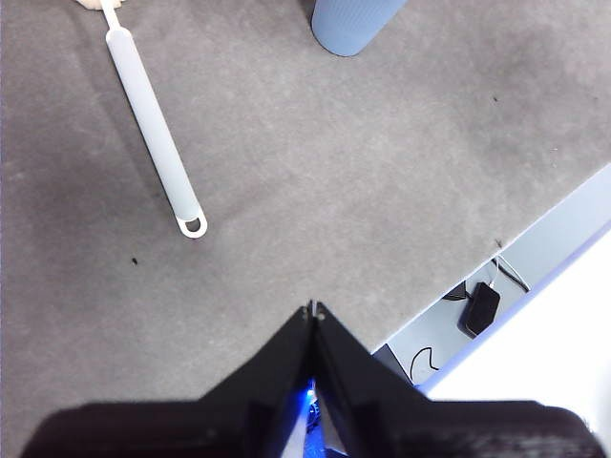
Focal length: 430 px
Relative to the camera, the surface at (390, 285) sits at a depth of 14 inches.
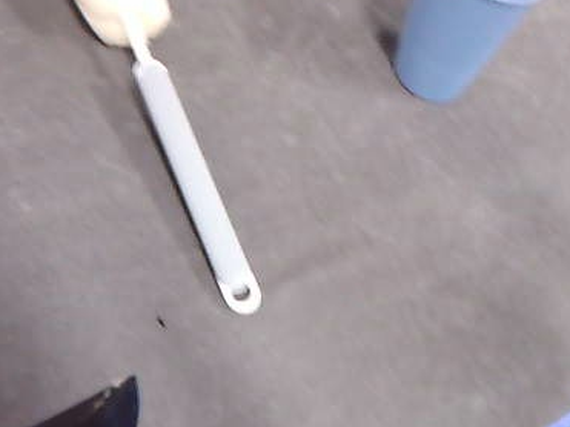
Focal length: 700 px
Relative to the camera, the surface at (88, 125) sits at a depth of 17 inches.
